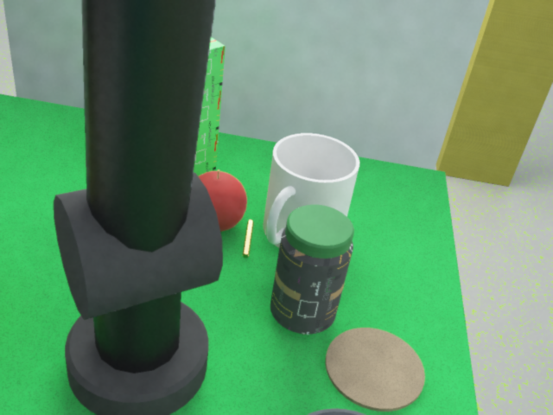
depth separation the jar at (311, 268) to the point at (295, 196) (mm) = 104
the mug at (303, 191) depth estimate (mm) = 656
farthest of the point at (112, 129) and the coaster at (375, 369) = coaster at (375, 369)
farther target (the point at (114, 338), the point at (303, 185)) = point at (303, 185)
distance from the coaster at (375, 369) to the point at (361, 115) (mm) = 476
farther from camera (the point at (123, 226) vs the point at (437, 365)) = point at (437, 365)
